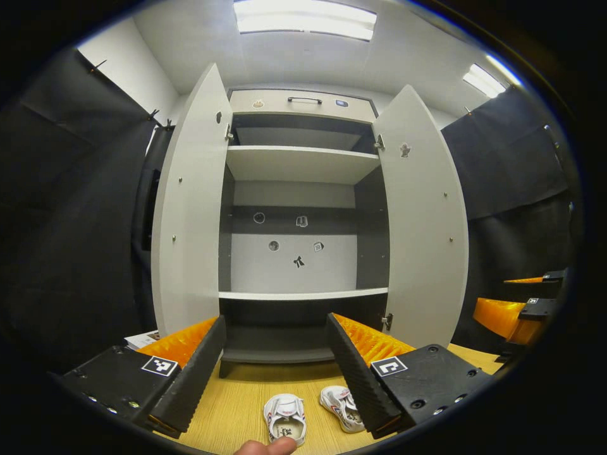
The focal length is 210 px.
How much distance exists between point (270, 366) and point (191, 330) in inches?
22.52

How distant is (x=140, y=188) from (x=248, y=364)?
102.6cm

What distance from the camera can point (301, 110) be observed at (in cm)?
53.6

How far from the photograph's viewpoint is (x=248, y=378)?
411mm

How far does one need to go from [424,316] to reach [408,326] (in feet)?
0.215

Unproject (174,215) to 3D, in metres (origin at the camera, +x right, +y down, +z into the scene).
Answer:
(-0.174, -0.020, 0.233)

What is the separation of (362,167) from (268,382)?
799mm

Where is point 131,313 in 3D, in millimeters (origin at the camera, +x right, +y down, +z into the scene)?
(-794, 464, 607)

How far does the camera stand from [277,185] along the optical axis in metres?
0.754

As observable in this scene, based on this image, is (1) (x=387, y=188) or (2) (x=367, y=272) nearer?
(1) (x=387, y=188)

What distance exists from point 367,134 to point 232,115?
0.444 metres

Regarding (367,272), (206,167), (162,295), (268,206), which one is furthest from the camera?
(268,206)

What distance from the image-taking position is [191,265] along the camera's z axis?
29.1 centimetres

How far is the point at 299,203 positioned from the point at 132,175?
33.02 inches

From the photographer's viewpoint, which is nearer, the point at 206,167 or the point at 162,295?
the point at 162,295

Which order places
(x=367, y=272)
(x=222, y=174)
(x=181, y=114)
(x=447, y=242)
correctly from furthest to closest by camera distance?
(x=367, y=272) → (x=222, y=174) → (x=447, y=242) → (x=181, y=114)

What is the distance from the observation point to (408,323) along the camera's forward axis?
36.3 centimetres

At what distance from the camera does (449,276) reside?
27.6 cm

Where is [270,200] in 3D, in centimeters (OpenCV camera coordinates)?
(-12.1, -11.5, 74.4)

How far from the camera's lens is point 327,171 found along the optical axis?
0.672 metres

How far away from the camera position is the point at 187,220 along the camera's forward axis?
27.8 centimetres

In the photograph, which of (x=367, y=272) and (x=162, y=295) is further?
(x=367, y=272)

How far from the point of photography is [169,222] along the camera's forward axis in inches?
8.70
